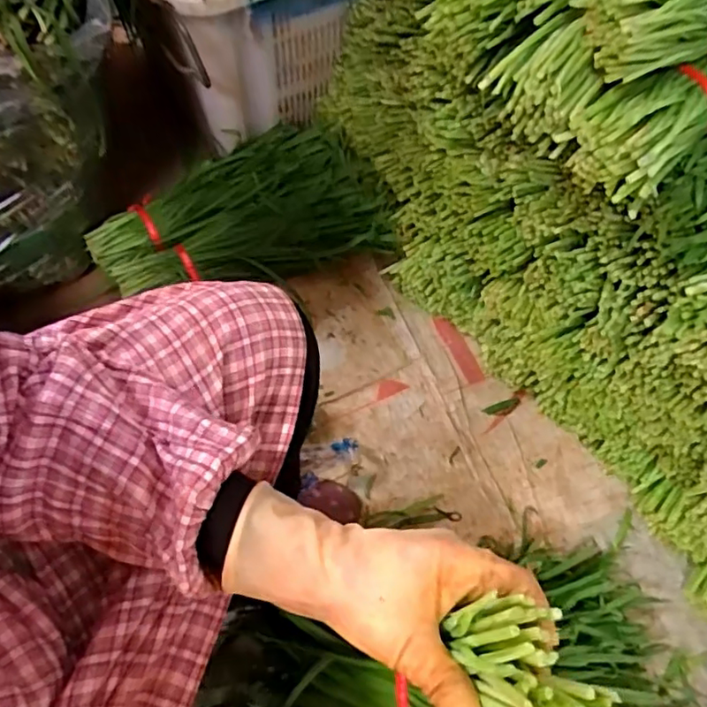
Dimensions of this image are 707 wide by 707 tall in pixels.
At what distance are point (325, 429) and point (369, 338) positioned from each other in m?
0.16

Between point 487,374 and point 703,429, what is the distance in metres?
0.30

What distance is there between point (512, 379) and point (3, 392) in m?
0.69

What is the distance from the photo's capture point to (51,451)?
1.050 feet

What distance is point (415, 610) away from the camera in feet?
0.98

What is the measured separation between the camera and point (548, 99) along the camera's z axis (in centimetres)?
54.8

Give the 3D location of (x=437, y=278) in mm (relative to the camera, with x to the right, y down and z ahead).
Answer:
(125, -112, 865)

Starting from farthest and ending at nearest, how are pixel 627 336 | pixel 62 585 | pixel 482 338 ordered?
1. pixel 482 338
2. pixel 627 336
3. pixel 62 585

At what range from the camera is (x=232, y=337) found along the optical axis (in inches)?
15.32

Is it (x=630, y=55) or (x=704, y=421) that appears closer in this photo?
(x=630, y=55)

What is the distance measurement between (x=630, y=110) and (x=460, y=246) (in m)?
0.31

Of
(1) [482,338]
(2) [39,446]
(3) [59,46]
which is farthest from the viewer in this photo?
(1) [482,338]

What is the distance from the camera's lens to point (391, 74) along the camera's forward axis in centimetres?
80.1

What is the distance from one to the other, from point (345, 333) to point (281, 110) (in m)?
0.38

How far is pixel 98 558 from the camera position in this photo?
39.9 cm

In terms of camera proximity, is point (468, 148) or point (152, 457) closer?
point (152, 457)

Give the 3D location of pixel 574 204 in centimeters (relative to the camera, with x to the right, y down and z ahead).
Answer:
(27.2, -18.3, 70.8)

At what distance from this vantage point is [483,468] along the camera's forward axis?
0.83 meters

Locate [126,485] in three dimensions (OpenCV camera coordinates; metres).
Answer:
(-0.125, 0.073, 0.317)

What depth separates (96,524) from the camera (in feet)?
1.10

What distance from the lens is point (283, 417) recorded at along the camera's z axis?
1.341 ft

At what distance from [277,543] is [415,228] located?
647mm

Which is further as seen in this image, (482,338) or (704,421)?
(482,338)
